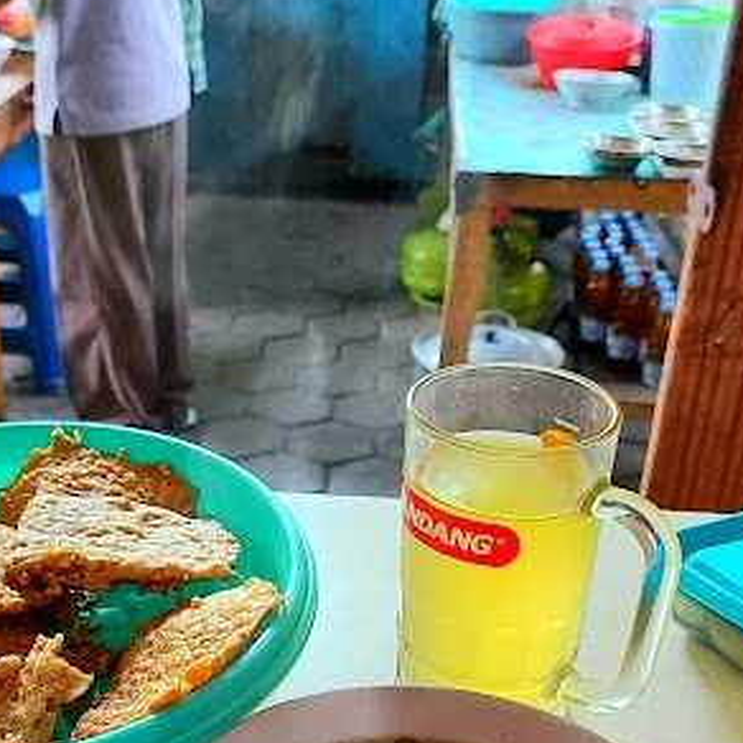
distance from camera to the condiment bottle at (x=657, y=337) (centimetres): 376
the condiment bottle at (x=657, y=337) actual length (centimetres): 22
